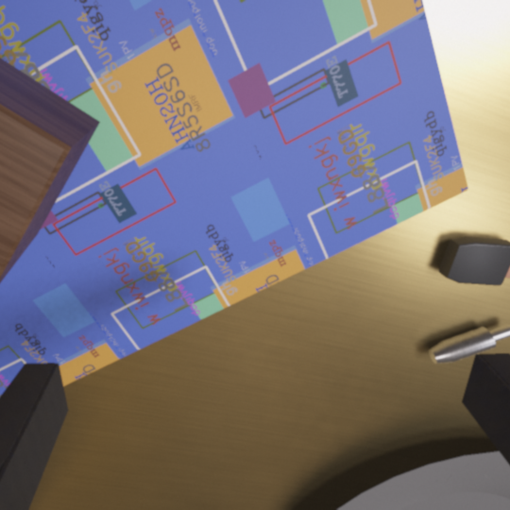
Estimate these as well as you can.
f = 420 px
Q1. For alignment with the plug at (485, 261), would you move the gripper left or right?
A1. right

Q2. Along the viewing direction, how far away is the book at (171, 178)? Answer in centimeters. Digits only.
A2. 14.5

Q3. How much further along its pointing direction must the tool tip go to reach the level of the plug at (468, 344)? Answer in centimeters. Digits only.
A3. 9.4

Q4. Could you work out how far sideways the hand must move to line up with the plug at (468, 344)? Answer in centimeters. Digits only. Positive means right.
A4. 10.7

Q5. how much further does the gripper need to advance to be level with the plug at (485, 261)
Answer in centimeters. Digits only.
A5. 9.4

Q6. Checking: how far is the point at (247, 263) from my camera right now? Answer in centimeters. Digits only.
A6. 16.1

Q7. What's the straight-line gap from fingertip to the point at (375, 115)? Answer in centimeters. Digits only.
A7. 10.4

